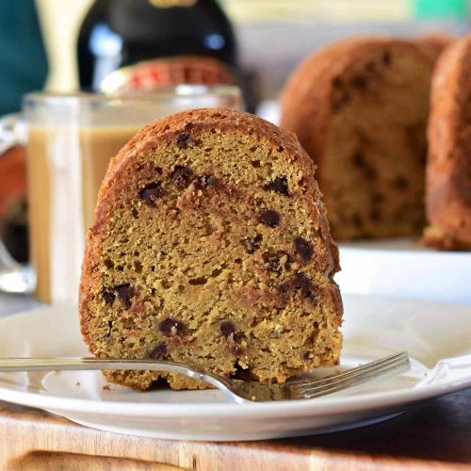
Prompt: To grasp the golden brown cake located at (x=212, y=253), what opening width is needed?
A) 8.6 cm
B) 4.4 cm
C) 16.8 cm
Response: A) 8.6 cm

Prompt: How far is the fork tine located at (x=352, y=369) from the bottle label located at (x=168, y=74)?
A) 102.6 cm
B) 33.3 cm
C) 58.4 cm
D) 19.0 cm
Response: B) 33.3 cm

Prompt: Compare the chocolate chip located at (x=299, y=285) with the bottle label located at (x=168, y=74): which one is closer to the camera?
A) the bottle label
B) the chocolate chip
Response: B) the chocolate chip

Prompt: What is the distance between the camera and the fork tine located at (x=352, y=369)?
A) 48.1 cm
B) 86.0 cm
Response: A) 48.1 cm

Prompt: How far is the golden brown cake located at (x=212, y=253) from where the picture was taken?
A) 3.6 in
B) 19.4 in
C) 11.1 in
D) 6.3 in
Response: B) 19.4 in

